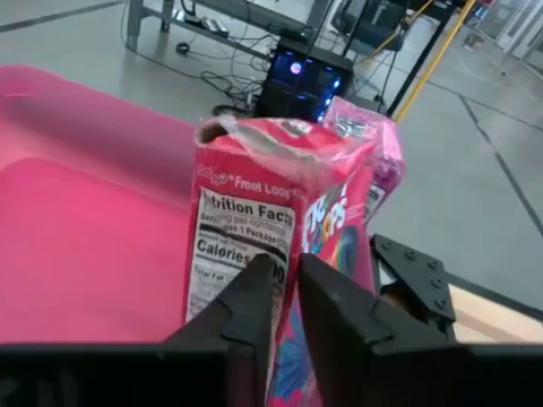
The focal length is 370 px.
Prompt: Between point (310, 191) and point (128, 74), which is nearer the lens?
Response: point (310, 191)

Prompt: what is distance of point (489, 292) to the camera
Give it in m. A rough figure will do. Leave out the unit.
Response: 1.9

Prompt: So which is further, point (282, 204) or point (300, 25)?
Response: point (300, 25)

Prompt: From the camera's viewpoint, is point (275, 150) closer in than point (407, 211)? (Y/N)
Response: Y

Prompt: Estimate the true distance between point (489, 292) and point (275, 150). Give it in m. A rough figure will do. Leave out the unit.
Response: 2.2

